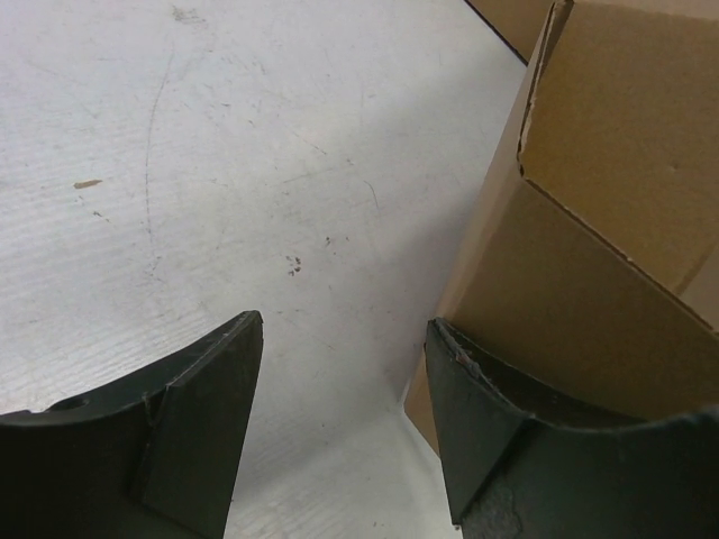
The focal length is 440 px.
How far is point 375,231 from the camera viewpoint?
271 mm

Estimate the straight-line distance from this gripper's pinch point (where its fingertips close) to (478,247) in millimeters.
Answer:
55

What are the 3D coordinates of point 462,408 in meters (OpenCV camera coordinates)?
(0.023, 0.029, 0.097)

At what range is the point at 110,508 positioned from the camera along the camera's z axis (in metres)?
0.065

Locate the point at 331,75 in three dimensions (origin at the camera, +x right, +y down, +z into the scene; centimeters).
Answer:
(-1.7, -13.5, 29.8)

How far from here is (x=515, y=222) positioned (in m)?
0.103

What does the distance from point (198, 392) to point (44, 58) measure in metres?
0.237

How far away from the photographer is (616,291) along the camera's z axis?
0.309 ft

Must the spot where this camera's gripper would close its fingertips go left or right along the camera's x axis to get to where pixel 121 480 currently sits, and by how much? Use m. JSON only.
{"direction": "left", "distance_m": 0.029}

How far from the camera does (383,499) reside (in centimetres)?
22.1

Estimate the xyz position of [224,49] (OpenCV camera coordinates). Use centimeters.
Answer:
(-8.3, -14.0, 27.4)

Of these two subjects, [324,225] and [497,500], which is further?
[324,225]

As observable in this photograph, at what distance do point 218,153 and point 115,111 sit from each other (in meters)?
0.057

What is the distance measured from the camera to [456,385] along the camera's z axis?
0.102 meters

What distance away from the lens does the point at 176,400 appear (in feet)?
0.272

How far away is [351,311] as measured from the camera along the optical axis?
248mm

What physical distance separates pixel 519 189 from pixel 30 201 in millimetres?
221

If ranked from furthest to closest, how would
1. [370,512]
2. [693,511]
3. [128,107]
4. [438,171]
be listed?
[438,171], [128,107], [370,512], [693,511]

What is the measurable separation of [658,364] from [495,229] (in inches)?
1.81

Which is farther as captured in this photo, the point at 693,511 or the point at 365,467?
the point at 365,467

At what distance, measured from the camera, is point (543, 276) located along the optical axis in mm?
105

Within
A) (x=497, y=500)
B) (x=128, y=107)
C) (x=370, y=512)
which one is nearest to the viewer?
(x=497, y=500)

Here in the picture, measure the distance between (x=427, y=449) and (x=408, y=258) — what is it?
11.0cm

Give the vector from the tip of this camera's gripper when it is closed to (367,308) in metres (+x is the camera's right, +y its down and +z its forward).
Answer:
(0.011, 0.002, 0.103)

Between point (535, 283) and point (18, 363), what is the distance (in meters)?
0.206

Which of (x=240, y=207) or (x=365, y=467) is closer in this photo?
(x=365, y=467)

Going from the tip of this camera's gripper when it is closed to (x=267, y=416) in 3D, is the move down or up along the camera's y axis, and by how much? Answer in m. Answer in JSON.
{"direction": "down", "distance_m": 0.052}
